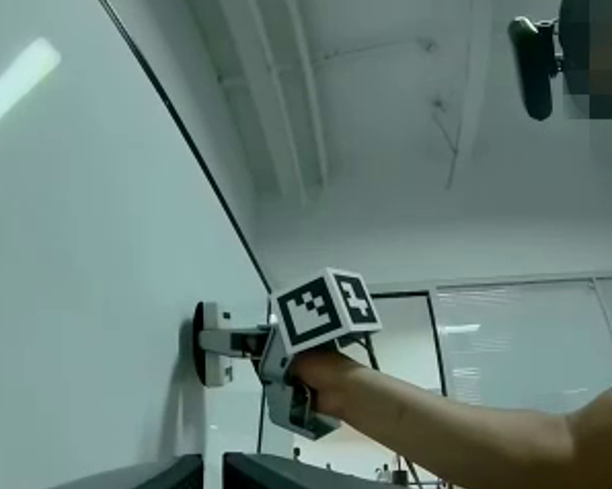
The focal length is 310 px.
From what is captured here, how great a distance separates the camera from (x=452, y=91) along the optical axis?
2398 mm

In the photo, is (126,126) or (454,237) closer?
(126,126)

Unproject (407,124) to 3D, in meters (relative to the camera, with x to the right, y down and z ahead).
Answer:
(0.837, -0.967, 2.594)

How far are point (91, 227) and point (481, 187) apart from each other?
306.4 cm

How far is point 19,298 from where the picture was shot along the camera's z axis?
149 mm

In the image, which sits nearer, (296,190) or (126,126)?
(126,126)

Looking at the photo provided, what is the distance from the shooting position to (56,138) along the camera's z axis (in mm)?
210

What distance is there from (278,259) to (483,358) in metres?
1.618

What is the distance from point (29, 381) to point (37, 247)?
101mm

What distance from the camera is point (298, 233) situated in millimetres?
2642

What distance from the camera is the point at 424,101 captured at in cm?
246.3

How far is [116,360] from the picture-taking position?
234 millimetres

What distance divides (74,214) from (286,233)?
2431 mm

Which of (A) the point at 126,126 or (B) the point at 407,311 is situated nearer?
(A) the point at 126,126

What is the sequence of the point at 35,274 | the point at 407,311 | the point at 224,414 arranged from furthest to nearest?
the point at 407,311, the point at 224,414, the point at 35,274

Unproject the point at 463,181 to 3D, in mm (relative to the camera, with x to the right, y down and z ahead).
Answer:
(1370, -563, 2786)

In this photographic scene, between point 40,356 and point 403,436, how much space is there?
32.5 centimetres

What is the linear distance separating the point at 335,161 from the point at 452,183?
3.334ft

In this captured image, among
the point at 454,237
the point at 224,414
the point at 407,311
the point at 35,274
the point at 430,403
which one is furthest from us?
the point at 454,237

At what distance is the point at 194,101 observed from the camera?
63.96 inches

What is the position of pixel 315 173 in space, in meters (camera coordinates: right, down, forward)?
(0.091, -0.623, 2.844)

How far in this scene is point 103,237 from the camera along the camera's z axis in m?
0.251

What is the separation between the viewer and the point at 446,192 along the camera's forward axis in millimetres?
2739
